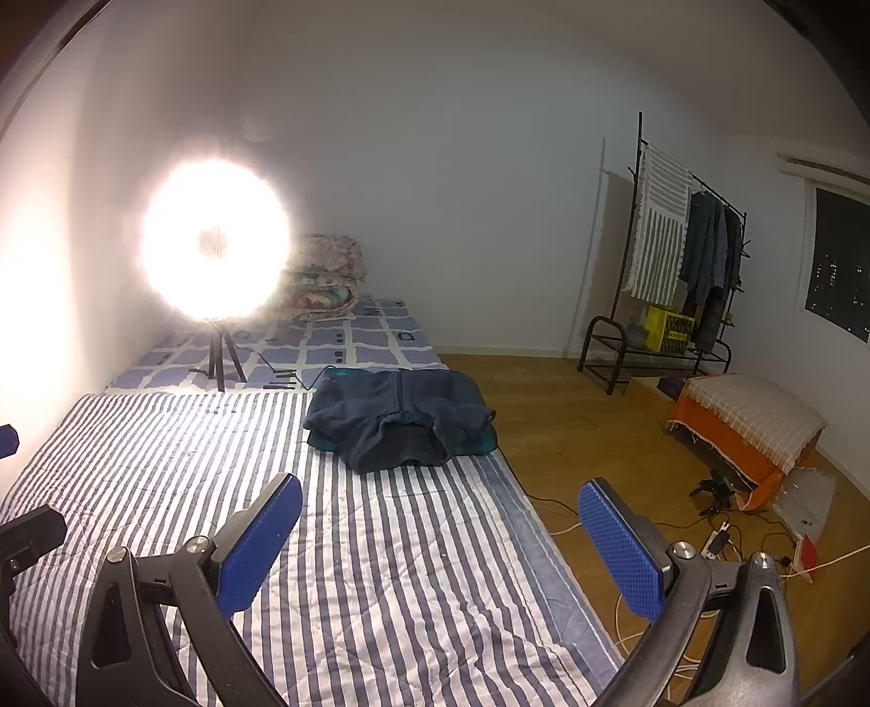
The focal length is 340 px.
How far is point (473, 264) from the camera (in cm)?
180.4
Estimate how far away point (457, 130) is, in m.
1.461
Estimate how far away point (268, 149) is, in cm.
127.3
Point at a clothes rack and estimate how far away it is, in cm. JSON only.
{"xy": [723, 357], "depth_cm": 212.6}
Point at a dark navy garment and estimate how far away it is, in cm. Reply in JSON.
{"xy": [385, 418], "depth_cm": 52.9}
